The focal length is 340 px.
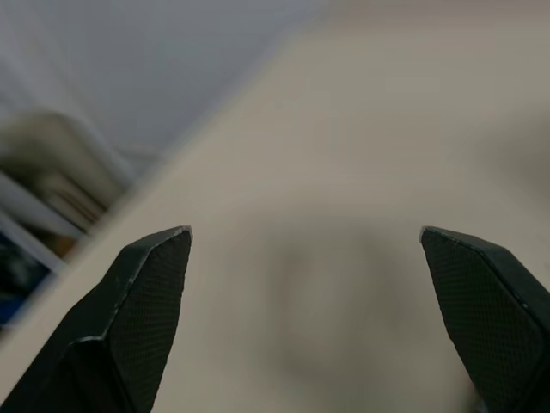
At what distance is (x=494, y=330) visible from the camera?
68 millimetres

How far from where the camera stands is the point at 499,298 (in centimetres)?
6.6

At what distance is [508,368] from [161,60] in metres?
0.93

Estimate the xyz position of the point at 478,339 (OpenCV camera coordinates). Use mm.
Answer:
(44, 29, 73)

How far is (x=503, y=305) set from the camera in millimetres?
65

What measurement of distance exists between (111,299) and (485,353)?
0.08m

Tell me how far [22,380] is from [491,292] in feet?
0.28

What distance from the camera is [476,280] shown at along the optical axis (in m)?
0.07

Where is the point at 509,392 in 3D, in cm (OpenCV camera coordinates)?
(4.4, 3.5, 6.4)

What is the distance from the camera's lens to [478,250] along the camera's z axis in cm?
7.4

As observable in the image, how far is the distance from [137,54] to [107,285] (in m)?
0.93

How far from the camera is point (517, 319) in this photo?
2.40 inches

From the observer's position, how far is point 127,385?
0.06 metres

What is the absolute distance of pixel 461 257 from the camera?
3.16 inches

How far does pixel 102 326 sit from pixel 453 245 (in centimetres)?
7.9

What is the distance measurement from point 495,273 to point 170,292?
2.84 inches

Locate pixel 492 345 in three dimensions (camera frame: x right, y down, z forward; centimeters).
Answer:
(4.4, 2.8, 6.8)

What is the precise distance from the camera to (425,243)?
0.331ft
